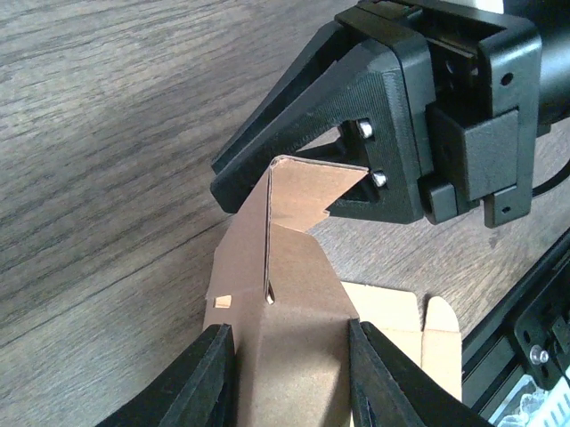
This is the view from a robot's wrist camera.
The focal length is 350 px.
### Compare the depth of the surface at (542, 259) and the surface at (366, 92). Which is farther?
the surface at (542, 259)

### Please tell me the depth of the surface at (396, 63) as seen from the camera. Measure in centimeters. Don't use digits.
ten centimetres

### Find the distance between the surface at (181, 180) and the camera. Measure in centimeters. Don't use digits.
twenty centimetres

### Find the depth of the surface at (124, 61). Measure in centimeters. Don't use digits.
twenty centimetres

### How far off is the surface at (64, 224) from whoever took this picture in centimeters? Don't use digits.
eighteen centimetres

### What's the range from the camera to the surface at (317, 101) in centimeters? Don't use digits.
eleven centimetres

